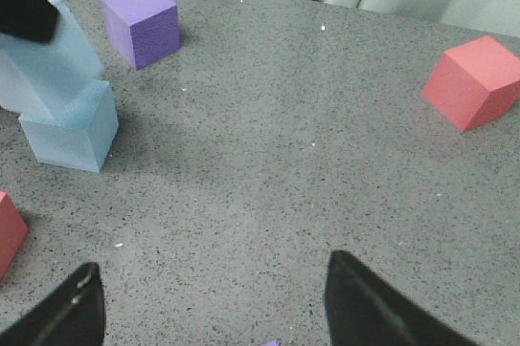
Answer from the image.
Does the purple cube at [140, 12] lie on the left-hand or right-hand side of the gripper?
left

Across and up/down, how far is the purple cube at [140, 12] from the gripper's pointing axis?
7.8 centimeters to the left; 4.6 centimeters up

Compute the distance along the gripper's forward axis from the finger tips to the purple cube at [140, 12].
41.1 centimeters

